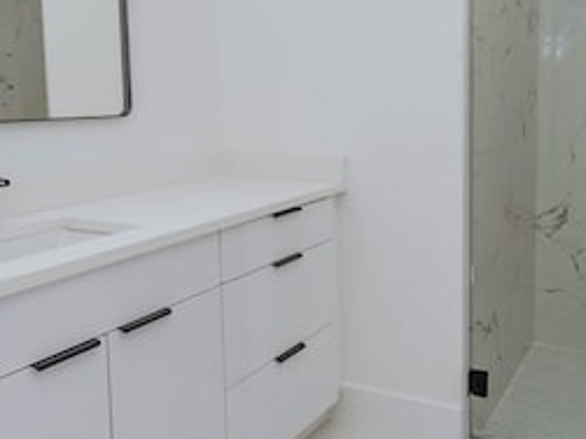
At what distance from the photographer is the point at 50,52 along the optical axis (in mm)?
2052

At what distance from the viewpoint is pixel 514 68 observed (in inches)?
97.7

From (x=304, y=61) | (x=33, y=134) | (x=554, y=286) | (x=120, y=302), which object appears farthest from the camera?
(x=554, y=286)

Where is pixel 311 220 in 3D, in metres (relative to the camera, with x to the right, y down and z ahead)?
(0.08, 0.00, 2.23)

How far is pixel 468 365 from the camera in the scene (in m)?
2.32

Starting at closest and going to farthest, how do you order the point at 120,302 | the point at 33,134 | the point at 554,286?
the point at 120,302
the point at 33,134
the point at 554,286

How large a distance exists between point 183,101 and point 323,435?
1305 mm

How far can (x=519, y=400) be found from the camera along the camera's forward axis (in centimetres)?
258

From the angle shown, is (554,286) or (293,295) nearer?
(293,295)

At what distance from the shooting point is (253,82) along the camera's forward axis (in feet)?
8.33

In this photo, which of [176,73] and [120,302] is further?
[176,73]

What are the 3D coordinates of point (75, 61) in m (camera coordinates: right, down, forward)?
(-0.65, -0.49, 2.12)

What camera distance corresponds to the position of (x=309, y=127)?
245 cm

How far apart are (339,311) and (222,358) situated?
26.7 inches

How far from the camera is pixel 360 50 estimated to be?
2.28 m

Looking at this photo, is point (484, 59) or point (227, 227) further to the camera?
point (484, 59)

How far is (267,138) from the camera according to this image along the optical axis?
8.35ft

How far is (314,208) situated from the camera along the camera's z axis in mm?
2240

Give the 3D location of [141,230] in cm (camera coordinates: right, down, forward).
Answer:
(-36, 2, 172)

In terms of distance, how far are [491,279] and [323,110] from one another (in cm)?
90

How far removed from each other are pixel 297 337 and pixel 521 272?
1.16m

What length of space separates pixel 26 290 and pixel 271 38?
1.42 meters

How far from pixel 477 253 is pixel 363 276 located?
1.39 ft
